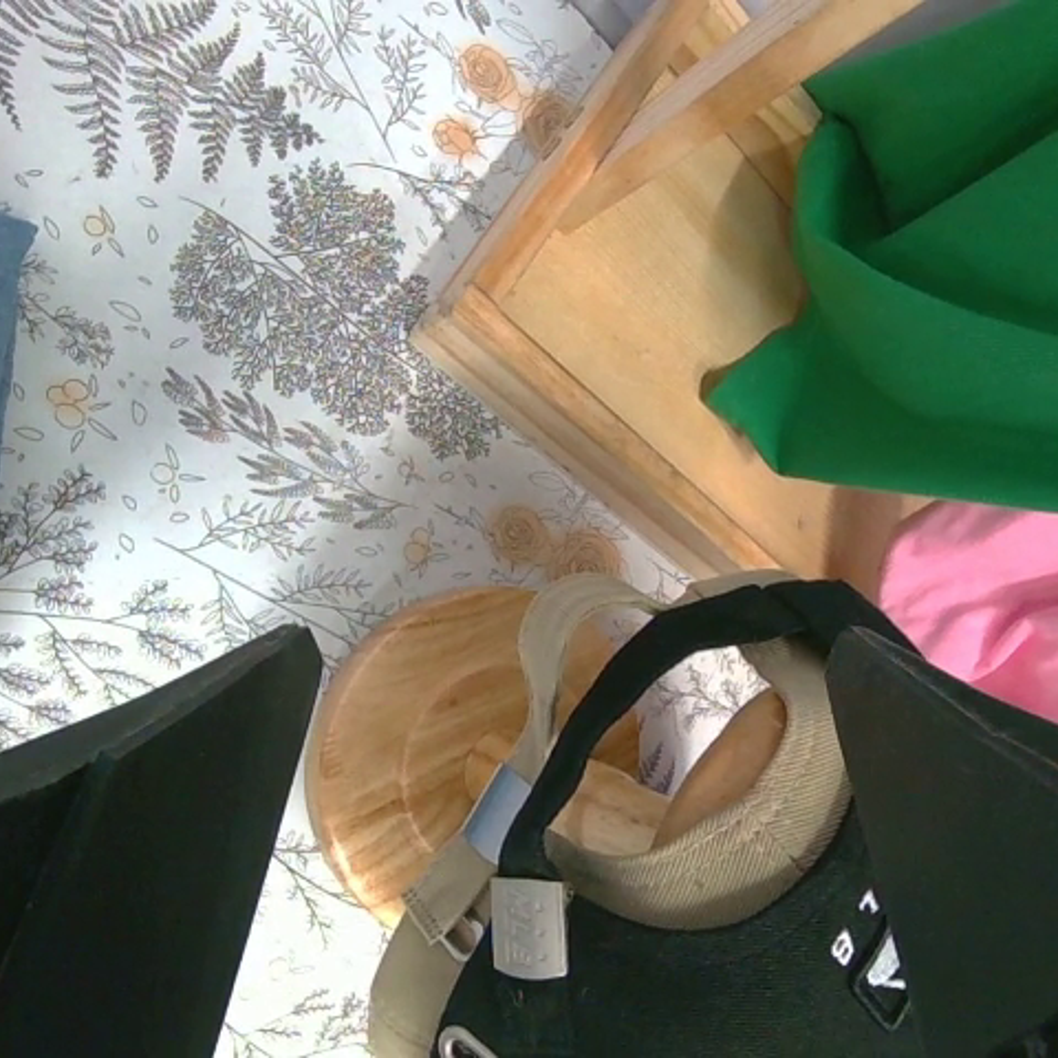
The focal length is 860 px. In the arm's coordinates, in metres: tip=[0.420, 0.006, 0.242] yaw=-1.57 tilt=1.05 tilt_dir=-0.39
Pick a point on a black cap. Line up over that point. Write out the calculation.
Black cap: at (719, 970)
Spot straight below the gripper: (259, 612)
Offset right in the picture ≈ 0.039 m
Offset up in the picture ≈ -0.067 m
Picture right, in the arm's axes = (cos(yaw), sin(yaw)) = (cos(-1.57), sin(-1.57)) = (0.001, -1.000)
Picture up, in the arm's axes = (-sin(yaw), cos(yaw)) = (1.000, 0.001)
Move = offset right * picture right + offset up * picture up = 0.039 * (0.001, -1.000) + (-0.067) * (1.000, 0.001) = (-0.067, -0.039) m
Target = tip + move = (0.420, 0.006) + (-0.067, -0.039) = (0.353, -0.033) m
Length of the move = sqrt((-0.067)^2 + (-0.039)^2) = 0.078 m
Lined up to begin with (within 0.02 m)? 0.078 >= 0.02, so no
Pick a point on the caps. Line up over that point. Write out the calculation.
Caps: at (576, 728)
Spot straight below the gripper: (259, 612)
Offset right in the picture ≈ 0.021 m
Offset up in the picture ≈ -0.020 m
Picture right, in the arm's axes = (cos(yaw), sin(yaw)) = (cos(-1.57), sin(-1.57)) = (0.001, -1.000)
Picture up, in the arm's axes = (-sin(yaw), cos(yaw)) = (1.000, 0.001)
Move = offset right * picture right + offset up * picture up = 0.021 * (0.001, -1.000) + (-0.020) * (1.000, 0.001) = (-0.020, -0.021) m
Target = tip + move = (0.420, 0.006) + (-0.020, -0.021) = (0.400, -0.015) m
Length of the move = sqrt((-0.020)^2 + (-0.021)^2) = 0.029 m
Lined up to begin with (within 0.02 m)? 0.029 >= 0.02, so no
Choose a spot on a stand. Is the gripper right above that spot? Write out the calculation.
Stand: at (411, 739)
Spot straight below the gripper: (259, 612)
Offset right in the picture ≈ 0.054 m
Offset up in the picture ≈ -0.052 m
Picture right, in the arm's axes = (cos(yaw), sin(yaw)) = (cos(-1.57), sin(-1.57)) = (0.001, -1.000)
Picture up, in the arm's axes = (-sin(yaw), cos(yaw)) = (1.000, 0.001)
Move = offset right * picture right + offset up * picture up = 0.054 * (0.001, -1.000) + (-0.052) * (1.000, 0.001) = (-0.052, -0.054) m
Target = tip + move = (0.420, 0.006) + (-0.052, -0.054) = (0.368, -0.048) m
Length of the move = sqrt((-0.052)^2 + (-0.054)^2) = 0.075 m
Lined up (within 0.02 m)? 0.075 >= 0.02, so no
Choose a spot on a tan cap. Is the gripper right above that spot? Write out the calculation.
Tan cap: at (763, 849)
Spot straight below the gripper: (259, 612)
Offset right in the picture ≈ 0.050 m
Offset up in the picture ≈ -0.044 m
Picture right, in the arm's axes = (cos(yaw), sin(yaw)) = (cos(-1.57), sin(-1.57)) = (0.001, -1.000)
Picture up, in the arm's axes = (-sin(yaw), cos(yaw)) = (1.000, 0.001)
Move = offset right * picture right + offset up * picture up = 0.050 * (0.001, -1.000) + (-0.044) * (1.000, 0.001) = (-0.044, -0.050) m
Target = tip + move = (0.420, 0.006) + (-0.044, -0.050) = (0.376, -0.044) m
Length of the move = sqrt((-0.044)^2 + (-0.050)^2) = 0.067 m
Lined up (within 0.02 m)? 0.067 >= 0.02, so no
